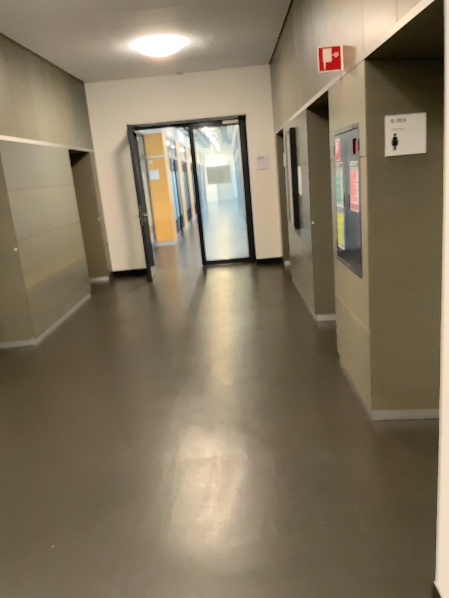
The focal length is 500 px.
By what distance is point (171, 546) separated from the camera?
7.27 feet

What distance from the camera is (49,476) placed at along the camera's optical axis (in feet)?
9.30

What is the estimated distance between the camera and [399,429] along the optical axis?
9.84 feet

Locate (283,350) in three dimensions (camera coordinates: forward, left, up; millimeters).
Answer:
(4449, -524, -511)

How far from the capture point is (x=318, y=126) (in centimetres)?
466

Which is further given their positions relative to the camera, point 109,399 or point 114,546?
point 109,399

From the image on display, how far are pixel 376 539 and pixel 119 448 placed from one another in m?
1.58

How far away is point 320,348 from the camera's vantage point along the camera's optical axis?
4.45m

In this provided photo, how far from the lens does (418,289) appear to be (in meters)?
2.91

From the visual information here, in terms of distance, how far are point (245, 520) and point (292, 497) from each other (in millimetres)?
276

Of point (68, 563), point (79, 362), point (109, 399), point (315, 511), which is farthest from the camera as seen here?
point (79, 362)

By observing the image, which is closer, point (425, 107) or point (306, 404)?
point (425, 107)

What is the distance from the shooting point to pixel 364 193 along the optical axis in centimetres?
282

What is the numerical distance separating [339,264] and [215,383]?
1297mm

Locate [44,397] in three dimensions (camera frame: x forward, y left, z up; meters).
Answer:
(3.91, 1.39, -0.81)

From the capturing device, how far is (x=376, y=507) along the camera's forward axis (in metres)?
2.34

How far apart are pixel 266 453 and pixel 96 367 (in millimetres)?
2096

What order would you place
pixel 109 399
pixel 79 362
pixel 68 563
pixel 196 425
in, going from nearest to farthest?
pixel 68 563 → pixel 196 425 → pixel 109 399 → pixel 79 362

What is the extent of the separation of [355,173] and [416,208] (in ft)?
1.72

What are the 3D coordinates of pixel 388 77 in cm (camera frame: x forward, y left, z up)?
(267, -87, 114)

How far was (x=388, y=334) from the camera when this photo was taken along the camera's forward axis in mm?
2986

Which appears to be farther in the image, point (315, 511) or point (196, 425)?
point (196, 425)

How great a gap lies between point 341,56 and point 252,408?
2.27m
